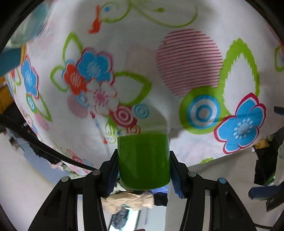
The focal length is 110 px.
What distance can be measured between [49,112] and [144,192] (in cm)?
115.7

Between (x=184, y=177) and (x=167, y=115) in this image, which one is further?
(x=167, y=115)

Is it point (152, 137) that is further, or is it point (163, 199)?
point (163, 199)

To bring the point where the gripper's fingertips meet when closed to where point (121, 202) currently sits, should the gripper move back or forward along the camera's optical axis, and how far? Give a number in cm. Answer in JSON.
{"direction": "forward", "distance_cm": 82.4}

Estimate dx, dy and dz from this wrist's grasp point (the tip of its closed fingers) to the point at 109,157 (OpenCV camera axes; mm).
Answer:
(-59, 25, 50)

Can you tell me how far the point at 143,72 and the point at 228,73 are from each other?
0.250 ft

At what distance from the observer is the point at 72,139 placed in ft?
0.567

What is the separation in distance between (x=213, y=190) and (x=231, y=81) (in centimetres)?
9.2

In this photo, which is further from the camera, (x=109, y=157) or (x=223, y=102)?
(x=109, y=157)

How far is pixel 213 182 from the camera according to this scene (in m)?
0.064

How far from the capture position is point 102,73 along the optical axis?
0.290ft

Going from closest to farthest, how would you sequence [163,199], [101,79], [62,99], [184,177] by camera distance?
[184,177]
[101,79]
[62,99]
[163,199]

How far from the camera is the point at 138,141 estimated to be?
8.2 centimetres

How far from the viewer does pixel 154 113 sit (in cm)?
10.7

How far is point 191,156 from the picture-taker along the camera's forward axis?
0.456 feet

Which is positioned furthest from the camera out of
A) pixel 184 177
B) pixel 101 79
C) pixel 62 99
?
pixel 62 99

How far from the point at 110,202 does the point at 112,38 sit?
137.6 centimetres

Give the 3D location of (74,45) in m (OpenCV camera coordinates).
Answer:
(-0.068, -0.078, 0.071)

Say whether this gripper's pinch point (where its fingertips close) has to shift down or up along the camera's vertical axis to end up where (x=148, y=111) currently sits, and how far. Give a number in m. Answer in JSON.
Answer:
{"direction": "up", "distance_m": 0.047}

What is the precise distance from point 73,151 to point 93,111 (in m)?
0.150

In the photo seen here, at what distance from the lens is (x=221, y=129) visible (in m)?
0.101

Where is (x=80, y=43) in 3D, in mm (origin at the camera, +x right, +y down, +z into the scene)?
(-59, -76, 70)

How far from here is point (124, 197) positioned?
2.971ft

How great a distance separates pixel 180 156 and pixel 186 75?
10.8 centimetres

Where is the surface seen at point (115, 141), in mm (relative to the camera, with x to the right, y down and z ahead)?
(-38, 24, 147)

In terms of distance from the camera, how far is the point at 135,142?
3.23 inches

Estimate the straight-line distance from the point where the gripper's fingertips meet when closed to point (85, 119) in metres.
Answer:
0.088
